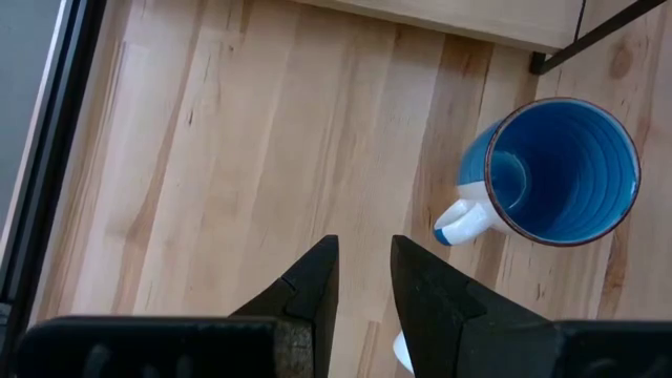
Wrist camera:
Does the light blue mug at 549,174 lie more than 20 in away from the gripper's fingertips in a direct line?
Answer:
no
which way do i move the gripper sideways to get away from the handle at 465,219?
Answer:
left
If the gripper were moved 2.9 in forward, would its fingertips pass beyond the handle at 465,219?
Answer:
no
